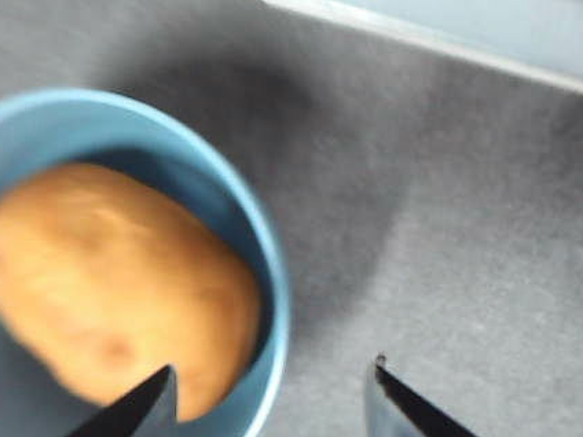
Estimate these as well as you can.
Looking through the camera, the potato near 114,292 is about 6.5 in away.
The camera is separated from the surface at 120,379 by 6.7 in.
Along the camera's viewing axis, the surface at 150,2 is 8.5 in out.
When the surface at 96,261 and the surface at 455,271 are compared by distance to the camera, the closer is the surface at 96,261.
